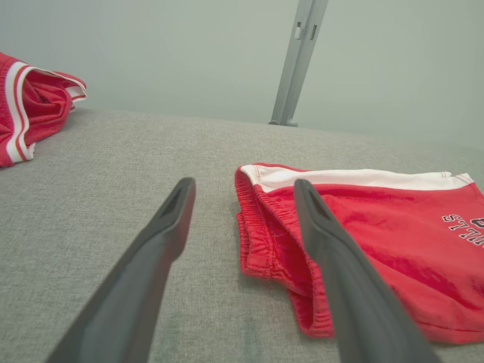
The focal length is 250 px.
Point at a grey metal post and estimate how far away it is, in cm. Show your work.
Location: (292, 65)
Edges: (285, 58), (309, 64)
Size in the image = √((309 - 285)² + (64 - 58)²) = 25 px
Real size ≈ 6.9 cm
Depth = focal length × real size / size in the image = 250 × 6.9 / 25 = 69.0 cm
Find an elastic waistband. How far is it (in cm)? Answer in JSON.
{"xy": [267, 236], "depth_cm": 17.4}
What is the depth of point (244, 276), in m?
0.180
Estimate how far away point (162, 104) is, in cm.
68.3
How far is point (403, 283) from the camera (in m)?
0.168
